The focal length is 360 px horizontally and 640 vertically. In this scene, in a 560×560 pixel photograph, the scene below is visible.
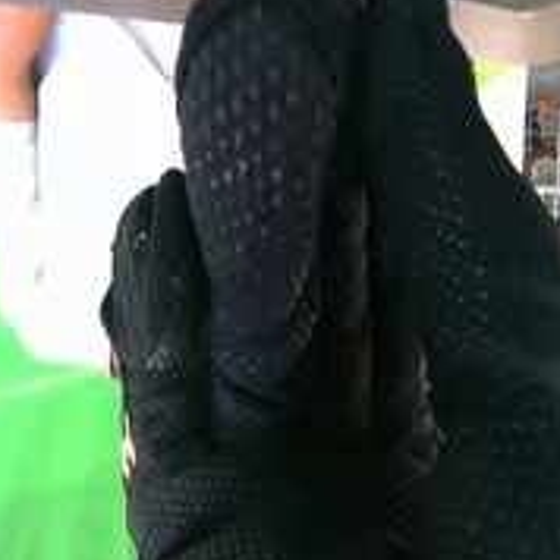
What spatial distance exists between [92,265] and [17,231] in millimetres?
112

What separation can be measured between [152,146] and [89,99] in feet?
0.320

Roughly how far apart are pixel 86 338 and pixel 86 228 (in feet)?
0.398

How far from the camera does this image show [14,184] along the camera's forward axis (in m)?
0.553

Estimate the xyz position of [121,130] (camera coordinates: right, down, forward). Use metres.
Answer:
(-0.250, -0.133, 0.564)

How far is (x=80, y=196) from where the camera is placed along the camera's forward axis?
22.93 inches

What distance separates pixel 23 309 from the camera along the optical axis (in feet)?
2.016

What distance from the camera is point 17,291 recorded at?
60.3 cm

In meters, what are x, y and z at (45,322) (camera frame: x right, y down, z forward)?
(-0.409, 0.042, 0.628)

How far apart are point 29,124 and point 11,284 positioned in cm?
16.1

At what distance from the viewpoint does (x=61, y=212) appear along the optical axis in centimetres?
58.6

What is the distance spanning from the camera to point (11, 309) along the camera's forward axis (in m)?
0.613

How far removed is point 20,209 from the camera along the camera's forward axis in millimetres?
567

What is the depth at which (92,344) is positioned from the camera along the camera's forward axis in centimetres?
65.2

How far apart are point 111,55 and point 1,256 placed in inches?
10.42

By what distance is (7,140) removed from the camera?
534mm

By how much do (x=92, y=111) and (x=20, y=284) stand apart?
21.3 cm

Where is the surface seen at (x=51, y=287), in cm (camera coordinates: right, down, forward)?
(-39.0, 0.7, 61.5)
